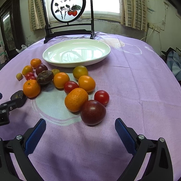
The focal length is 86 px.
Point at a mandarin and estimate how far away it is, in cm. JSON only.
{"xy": [76, 99], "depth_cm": 13.6}
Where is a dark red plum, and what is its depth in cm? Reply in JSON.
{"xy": [93, 111], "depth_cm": 12.0}
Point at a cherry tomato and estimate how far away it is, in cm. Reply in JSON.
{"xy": [101, 97], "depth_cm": 14.9}
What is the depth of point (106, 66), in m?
0.250
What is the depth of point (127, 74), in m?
0.222
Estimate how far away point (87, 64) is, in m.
0.223
